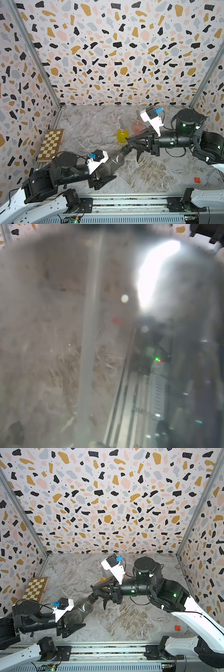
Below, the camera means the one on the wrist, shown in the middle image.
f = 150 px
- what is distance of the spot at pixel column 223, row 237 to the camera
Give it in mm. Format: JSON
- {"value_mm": 366}
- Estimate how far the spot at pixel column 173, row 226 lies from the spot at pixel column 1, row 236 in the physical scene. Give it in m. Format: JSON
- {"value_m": 0.800}
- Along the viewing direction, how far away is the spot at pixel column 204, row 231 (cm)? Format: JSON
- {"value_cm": 37.9}
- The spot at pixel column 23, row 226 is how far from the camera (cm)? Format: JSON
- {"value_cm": 73.6}
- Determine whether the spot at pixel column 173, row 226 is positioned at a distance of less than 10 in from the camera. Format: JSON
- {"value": false}
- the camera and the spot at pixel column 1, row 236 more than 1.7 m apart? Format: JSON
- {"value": false}
